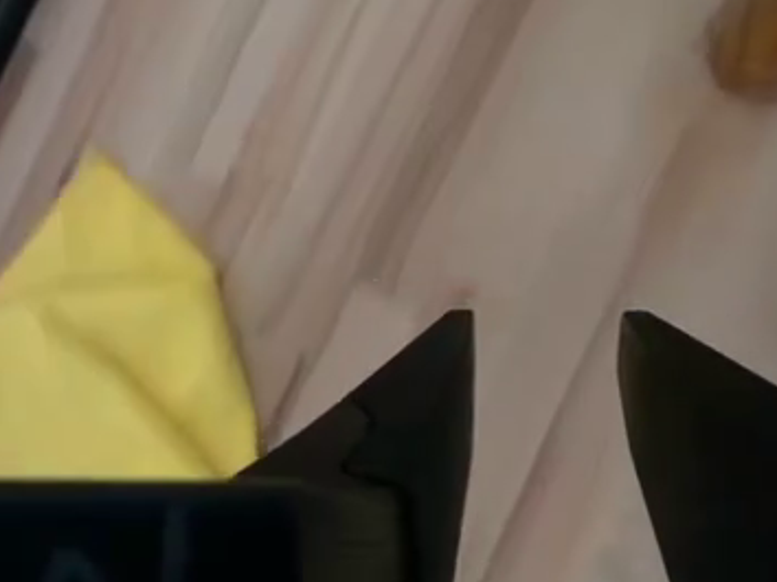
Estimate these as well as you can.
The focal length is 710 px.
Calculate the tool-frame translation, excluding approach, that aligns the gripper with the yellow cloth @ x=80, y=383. left 23.7cm / down 16.1cm
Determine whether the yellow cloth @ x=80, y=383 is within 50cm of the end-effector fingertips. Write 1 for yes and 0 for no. 1
